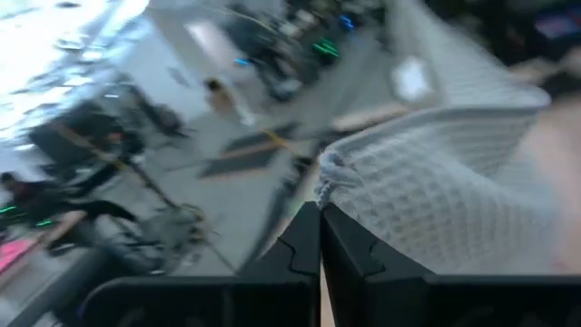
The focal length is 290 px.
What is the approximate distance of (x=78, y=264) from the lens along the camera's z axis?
80.18 inches

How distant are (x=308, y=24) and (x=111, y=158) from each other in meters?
3.20

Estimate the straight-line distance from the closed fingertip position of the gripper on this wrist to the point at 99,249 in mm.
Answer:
2591

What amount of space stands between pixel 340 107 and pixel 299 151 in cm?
79.1

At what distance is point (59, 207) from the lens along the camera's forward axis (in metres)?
2.33

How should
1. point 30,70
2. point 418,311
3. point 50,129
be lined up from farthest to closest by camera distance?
point 30,70
point 50,129
point 418,311

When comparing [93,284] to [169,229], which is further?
[169,229]

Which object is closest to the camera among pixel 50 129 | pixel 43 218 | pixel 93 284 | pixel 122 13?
pixel 93 284

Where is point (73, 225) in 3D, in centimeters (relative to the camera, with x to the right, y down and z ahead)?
(-164.0, 44.4, 216.9)

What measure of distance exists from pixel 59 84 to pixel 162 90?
50.47 inches

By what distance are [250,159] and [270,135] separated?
0.48 m

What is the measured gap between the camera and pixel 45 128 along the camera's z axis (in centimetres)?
264.0

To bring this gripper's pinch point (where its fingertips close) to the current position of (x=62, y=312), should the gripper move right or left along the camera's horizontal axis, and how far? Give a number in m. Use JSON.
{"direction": "left", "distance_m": 1.460}

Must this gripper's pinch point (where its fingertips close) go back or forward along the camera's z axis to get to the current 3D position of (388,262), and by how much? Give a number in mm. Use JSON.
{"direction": "back", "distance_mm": 47}

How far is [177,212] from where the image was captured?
3.31m

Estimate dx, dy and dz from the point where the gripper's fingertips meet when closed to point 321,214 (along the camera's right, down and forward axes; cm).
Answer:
(-0.1, -0.3, -1.5)

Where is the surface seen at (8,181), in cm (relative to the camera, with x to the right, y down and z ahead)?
(-226.3, 12.0, 231.7)

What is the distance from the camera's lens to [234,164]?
379.6 centimetres

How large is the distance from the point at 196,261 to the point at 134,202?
1608 mm

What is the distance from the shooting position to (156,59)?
4568mm

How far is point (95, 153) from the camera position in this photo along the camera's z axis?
2842mm

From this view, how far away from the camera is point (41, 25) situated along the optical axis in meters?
3.76

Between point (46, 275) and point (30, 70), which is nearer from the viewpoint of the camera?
point (46, 275)

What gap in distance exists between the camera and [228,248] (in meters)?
2.36

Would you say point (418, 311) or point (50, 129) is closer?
point (418, 311)

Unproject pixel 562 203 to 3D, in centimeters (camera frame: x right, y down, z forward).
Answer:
(37.4, 5.1, 40.3)

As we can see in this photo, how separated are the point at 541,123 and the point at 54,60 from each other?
506.6cm
